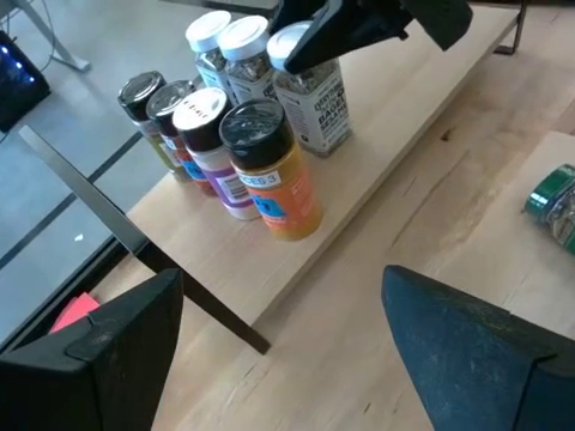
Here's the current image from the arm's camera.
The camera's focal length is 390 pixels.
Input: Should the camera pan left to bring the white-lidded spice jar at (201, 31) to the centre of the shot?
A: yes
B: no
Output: A
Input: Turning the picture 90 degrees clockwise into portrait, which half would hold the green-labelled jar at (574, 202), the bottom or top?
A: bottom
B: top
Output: A
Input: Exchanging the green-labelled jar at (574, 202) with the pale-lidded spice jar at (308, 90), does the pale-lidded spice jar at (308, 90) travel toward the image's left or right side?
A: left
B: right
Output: B
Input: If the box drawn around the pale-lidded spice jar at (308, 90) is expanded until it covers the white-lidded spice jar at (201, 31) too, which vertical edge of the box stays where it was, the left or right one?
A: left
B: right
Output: B
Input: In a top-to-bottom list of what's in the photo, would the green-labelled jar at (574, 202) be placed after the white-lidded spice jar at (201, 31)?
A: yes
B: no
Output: A
